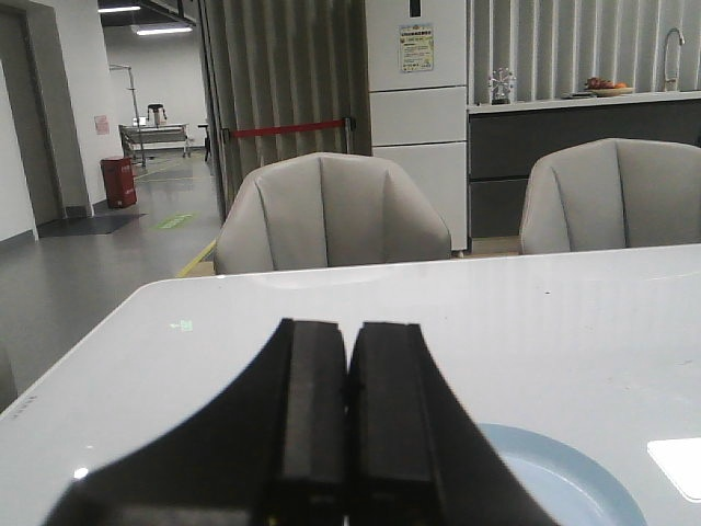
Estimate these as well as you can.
Where in the image do you see a plate, and how far from the camera (in cm)?
Answer:
[570, 482], 39 cm
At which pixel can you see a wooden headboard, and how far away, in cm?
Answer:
not in view
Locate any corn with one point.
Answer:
not visible
